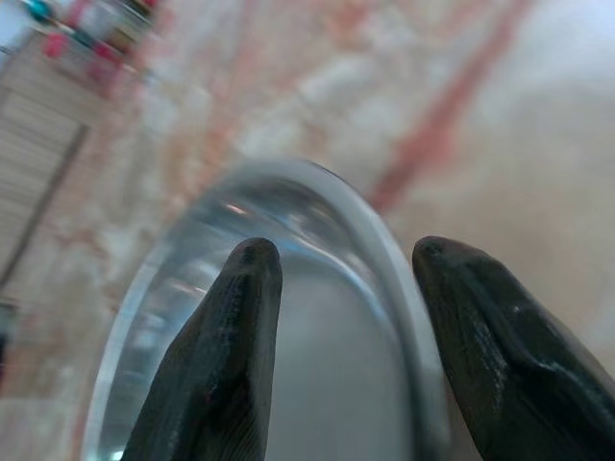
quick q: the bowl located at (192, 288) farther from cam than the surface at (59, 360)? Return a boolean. false
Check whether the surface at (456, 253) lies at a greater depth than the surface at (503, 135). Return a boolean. false
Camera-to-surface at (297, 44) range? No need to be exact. 25 cm
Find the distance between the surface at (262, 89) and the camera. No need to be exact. 26 cm
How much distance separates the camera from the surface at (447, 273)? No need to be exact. 8 cm
